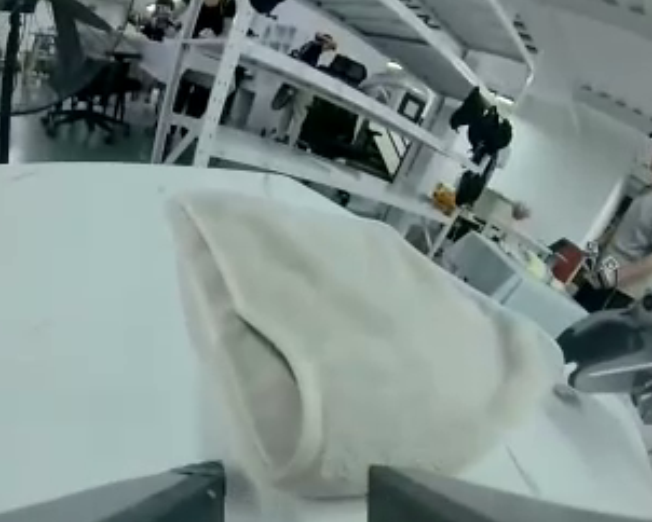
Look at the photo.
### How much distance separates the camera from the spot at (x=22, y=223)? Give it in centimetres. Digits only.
18.0

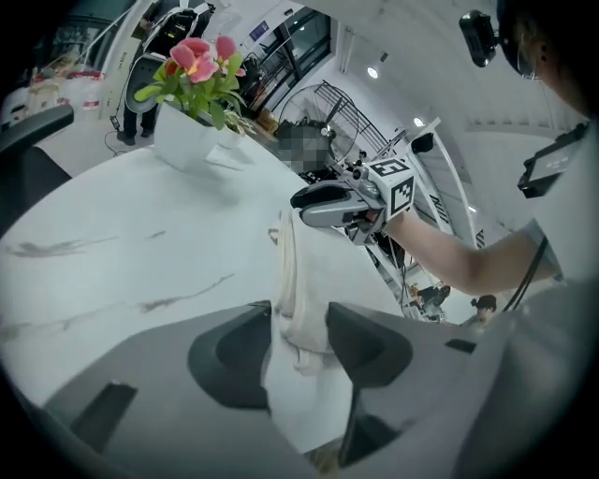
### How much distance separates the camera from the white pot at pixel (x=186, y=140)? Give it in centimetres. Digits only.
11.3

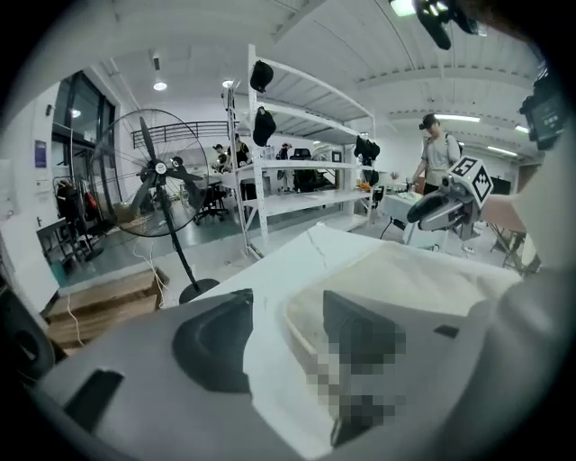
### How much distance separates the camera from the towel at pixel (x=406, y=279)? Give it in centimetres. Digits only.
20.3

